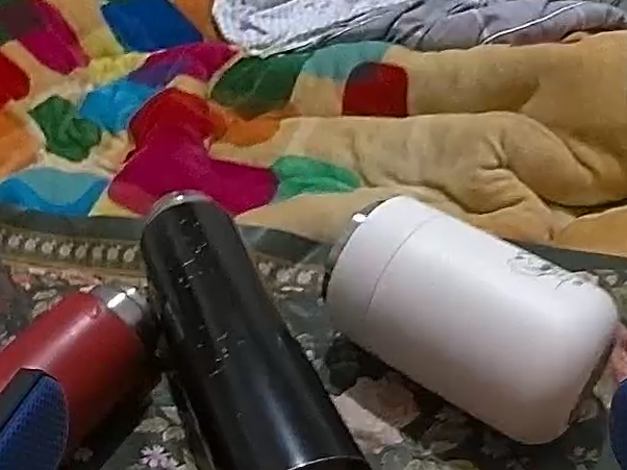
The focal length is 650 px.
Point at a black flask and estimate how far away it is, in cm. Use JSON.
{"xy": [248, 354], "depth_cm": 27.1}
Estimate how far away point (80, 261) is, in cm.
55.0
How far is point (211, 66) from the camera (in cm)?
84.2
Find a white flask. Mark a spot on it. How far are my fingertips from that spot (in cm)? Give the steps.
Where the fingertips would meet: at (338, 375), depth: about 12.9 cm
White flask: at (468, 312), depth: about 27.4 cm
Ahead = object depth - fingertip depth = 27.4 - 12.9 = 14.5 cm
Right of the fingertips: about 5.8 cm
Down from the fingertips: about 1.3 cm
Straight-line distance = sqrt(ahead^2 + right^2 + down^2) = sqrt(14.5^2 + 5.8^2 + 1.3^2) = 15.7 cm
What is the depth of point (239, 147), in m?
0.698
